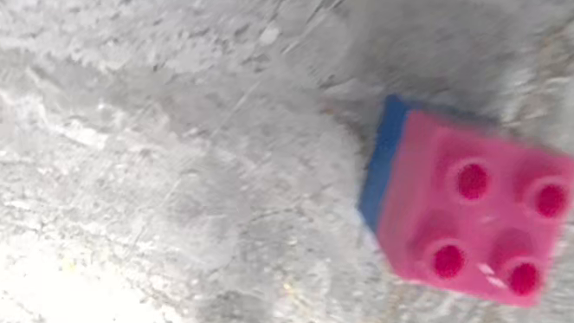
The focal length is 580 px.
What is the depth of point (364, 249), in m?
0.160
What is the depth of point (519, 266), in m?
0.121
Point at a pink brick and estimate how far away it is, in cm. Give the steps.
Position in the image: (480, 196)
Opposite edges: (450, 290), (496, 137)
Apparent size = sqrt((496 - 450)**2 + (290 - 137)**2) = 160 px
Actual size ~ 3.0 cm
Depth = focal length * actual size / apparent size = 580 * 3.0 / 160 = 10.9 cm
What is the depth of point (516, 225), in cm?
11.9
